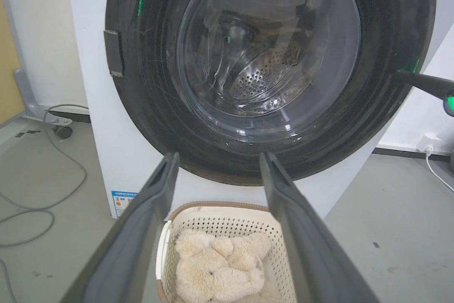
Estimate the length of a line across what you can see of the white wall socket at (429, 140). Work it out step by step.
Physical span ≈ 11.2 cm
Endpoints: (421, 151), (434, 135)
Span in pixels = √((434 - 421)² + (151 - 135)²) = 21 px
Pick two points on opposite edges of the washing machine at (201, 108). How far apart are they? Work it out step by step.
Physical span ≈ 55.0 cm
Endpoints: (89, 108), (397, 108)
Span in pixels = 397 - 89 = 308 px
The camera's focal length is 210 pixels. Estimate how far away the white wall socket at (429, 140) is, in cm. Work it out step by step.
Distance from the camera = focal length · physical span / span in pixels = 210 · 11.2 / 21 = 112.0 cm
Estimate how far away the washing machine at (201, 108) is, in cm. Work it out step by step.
Distance from the camera = focal length · physical span / span in pixels = 210 · 55.0 / 308 = 37.5 cm
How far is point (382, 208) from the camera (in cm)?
80.0
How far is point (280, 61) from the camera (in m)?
0.402
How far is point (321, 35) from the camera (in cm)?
36.1
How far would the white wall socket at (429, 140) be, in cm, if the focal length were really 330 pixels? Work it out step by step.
Distance from the camera = focal length · physical span / span in pixels = 330 · 11.2 / 21 = 176.0 cm
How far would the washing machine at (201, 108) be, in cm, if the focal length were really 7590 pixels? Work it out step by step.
Distance from the camera = focal length · physical span / span in pixels = 7590 · 55.0 / 308 = 1355.4 cm
